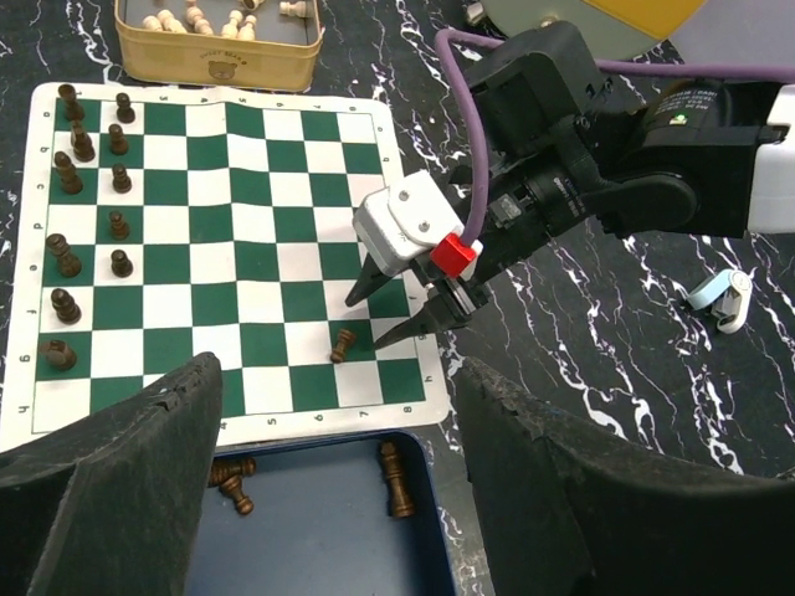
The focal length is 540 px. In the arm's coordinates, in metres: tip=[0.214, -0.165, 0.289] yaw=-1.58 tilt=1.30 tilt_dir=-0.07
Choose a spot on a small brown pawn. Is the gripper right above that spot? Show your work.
Small brown pawn: at (232, 484)
Where the gripper would land: (254, 472)
Error right in the image: about -0.014 m
Error up in the image: about -0.009 m
Image right, in the arm's axes = (cos(yaw), sin(yaw)) = (cos(-1.58), sin(-1.58)) = (-0.009, -1.000)
Image up, in the arm's axes = (-sin(yaw), cos(yaw)) = (1.000, -0.009)
Move = error right * image right + error up * image up = -0.014 * (-0.009, -1.000) + (-0.009) * (1.000, -0.009) = (-0.009, 0.014) m
Target = tip + move = (0.214, -0.165) + (-0.009, 0.014) = (0.205, -0.151) m
Length of the move = sqrt((-0.009)^2 + 0.014^2) = 0.017 m
Lined up (within 0.02 m)? 0.017 < 0.02, so yes
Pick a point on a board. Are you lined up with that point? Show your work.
Board: at (257, 167)
Where the gripper would land: (254, 472)
Error right in the image: about -0.015 m
Error up in the image: about 0.269 m
Image right, in the arm's axes = (cos(yaw), sin(yaw)) = (cos(-1.58), sin(-1.58)) = (-0.009, -1.000)
Image up, in the arm's axes = (-sin(yaw), cos(yaw)) = (1.000, -0.009)
Move = error right * image right + error up * image up = -0.015 * (-0.009, -1.000) + 0.269 * (1.000, -0.009) = (0.269, 0.013) m
Target = tip + move = (0.214, -0.165) + (0.269, 0.013) = (0.483, -0.152) m
Length of the move = sqrt(0.269^2 + 0.013^2) = 0.269 m
Lined up (within 0.02 m)? 0.269 >= 0.02, so no
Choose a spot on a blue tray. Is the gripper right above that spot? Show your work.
Blue tray: at (321, 543)
Where the gripper would land: (254, 472)
Error right in the image: about 0.052 m
Error up in the image: about -0.048 m
Image right, in the arm's axes = (cos(yaw), sin(yaw)) = (cos(-1.58), sin(-1.58)) = (-0.009, -1.000)
Image up, in the arm's axes = (-sin(yaw), cos(yaw)) = (1.000, -0.009)
Move = error right * image right + error up * image up = 0.052 * (-0.009, -1.000) + (-0.048) * (1.000, -0.009) = (-0.048, -0.052) m
Target = tip + move = (0.214, -0.165) + (-0.048, -0.052) = (0.166, -0.217) m
Length of the move = sqrt((-0.048)^2 + (-0.052)^2) = 0.071 m
Lined up (within 0.02 m)? 0.071 >= 0.02, so no
